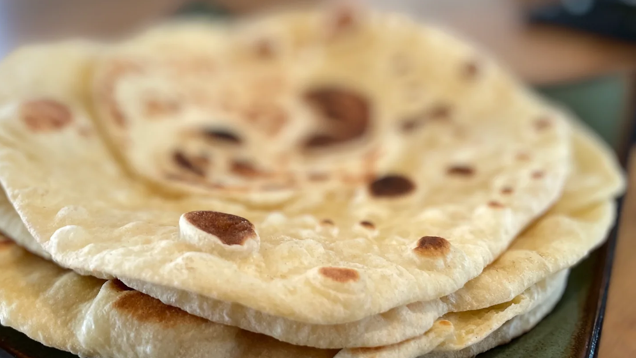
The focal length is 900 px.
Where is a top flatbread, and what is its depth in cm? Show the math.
Location: (311, 231)
Edge pixels: (4, 188), (566, 164)
Span in the image = sqrt((566 - 4)**2 + (188 - 164)**2) = 563 px
Actual span ~ 18.5 cm
Depth = focal length * actual span / span in the image = 900 * 18.5 / 563 = 29.6 cm
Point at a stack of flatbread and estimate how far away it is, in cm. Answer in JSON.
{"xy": [274, 204], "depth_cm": 30.5}
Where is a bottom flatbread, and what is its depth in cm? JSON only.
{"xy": [175, 332], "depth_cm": 23.8}
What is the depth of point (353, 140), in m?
0.36
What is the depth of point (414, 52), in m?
0.40
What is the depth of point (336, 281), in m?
0.24
